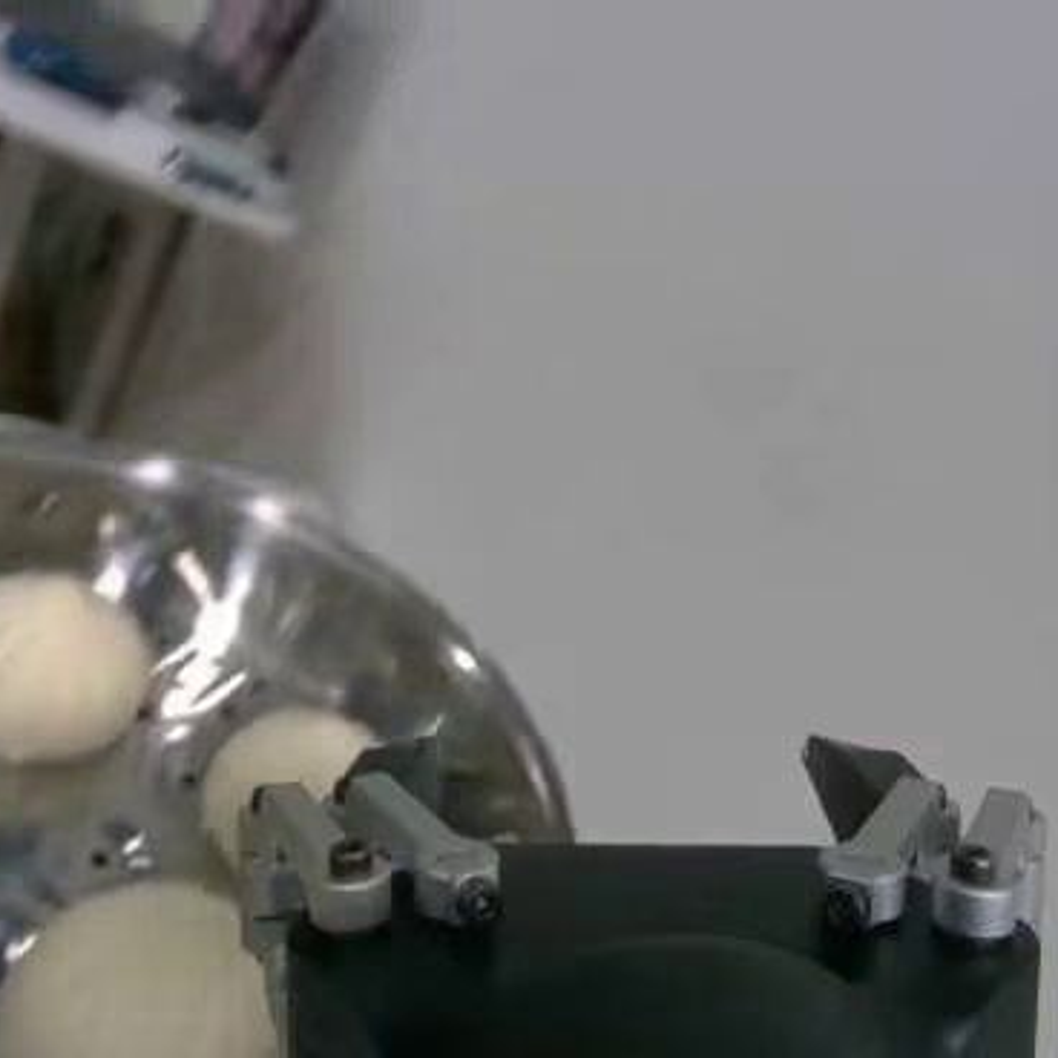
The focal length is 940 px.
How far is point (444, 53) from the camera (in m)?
0.97
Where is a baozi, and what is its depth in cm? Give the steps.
Pixel: (33, 662)
Endpoints: (33, 573), (33, 760)
Apparent size = 760 - 573 = 187 px
Physical size ~ 6.9 cm
Distance = focal length * physical size / apparent size = 940 * 6.9 / 187 = 34.7 cm
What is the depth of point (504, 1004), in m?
0.13
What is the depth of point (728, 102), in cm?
61.4
